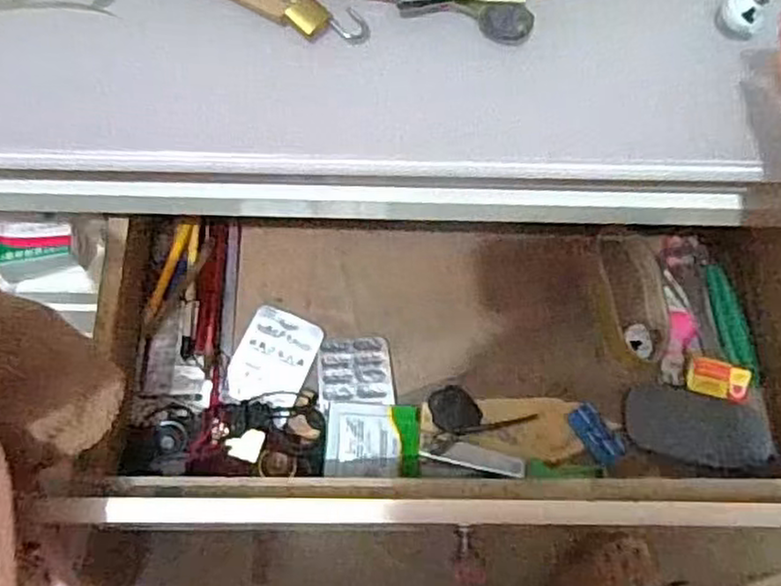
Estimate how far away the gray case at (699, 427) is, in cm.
50.2
